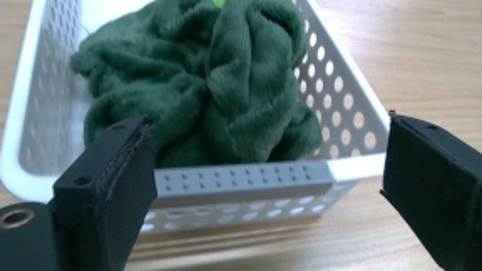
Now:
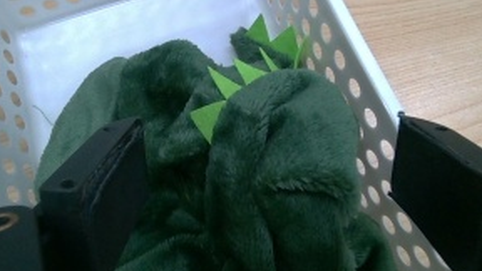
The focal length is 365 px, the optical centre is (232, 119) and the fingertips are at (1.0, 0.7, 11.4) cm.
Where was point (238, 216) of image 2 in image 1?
[234, 25]
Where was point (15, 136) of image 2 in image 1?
[69, 40]
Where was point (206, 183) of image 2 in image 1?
[218, 19]
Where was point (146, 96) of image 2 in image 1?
[178, 6]
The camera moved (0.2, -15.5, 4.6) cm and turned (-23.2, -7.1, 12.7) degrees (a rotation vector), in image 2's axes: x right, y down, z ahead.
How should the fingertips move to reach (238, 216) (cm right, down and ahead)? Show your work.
Match in image 1: (234, 25)
Lens distortion: small
With the camera's turn undone = (234, 25) rotated by (23.2, 7.1, -12.7) degrees = (241, -166)
Shift in y = -166 − 216 = -382 px
Pixels from centre = -166 − 119 = -285 px
Depth = (focal length × move down − pixels from centre × move ahead) ÷ shift = (365 × (-15.5) − (-285) × 4.6) ÷ (-382) = (-5657.5 − (-1311)) ÷ (-382) = -4346.5 ÷ (-382) = 11.4 cm
Right of the camera = (x − centre x) × depth ÷ focal length = (238 − 232) × 11.4 ÷ 365 = 0.2 cm
Down from the camera = (y − centre y) × depth ÷ focal length = (216 − 119) × 11.4 ÷ 365 = 3.0 cm
From the fingertips = (right, down, depth) − fingertips = (0.2, 3.0, 11.4) − (1.0, 0.7, 11.4) = (-0.8, 2.3, 0.0) cm
Would closing now pinch that exact spot? no
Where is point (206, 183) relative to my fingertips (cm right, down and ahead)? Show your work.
Match in image 1: (218, 19)
Lens distortion: small
With the camera's turn undone = (218, 19) rotated by (23.2, 7.1, -12.7) degrees = (220, -168)
Shift in y = -168 − 183 = -351 px
Pixels from centre = -168 − 119 = -287 px
Depth = (focal length × move down − pixels from centre × move ahead) ÷ shift = (365 × (-15.5) − (-287) × 4.6) ÷ (-351) = (-5657.5 − (-1320.2)) ÷ (-351) = -4337.3 ÷ (-351) = 12.4 cm
Right of the camera = (x − centre x) × depth ÷ focal length = (206 − 232) × 12.4 ÷ 365 = -0.9 cm
Down from the camera = (y − centre y) × depth ÷ focal length = (183 − 119) × 12.4 ÷ 365 = 2.2 cm
From the fingertips = (right, down, depth) − fingertips = (-0.9, 2.2, 12.4) − (1.0, 0.7, 11.4) = (-1.9, 1.5, 1.0) cm
Would closing now pinch that exact spot? maybe
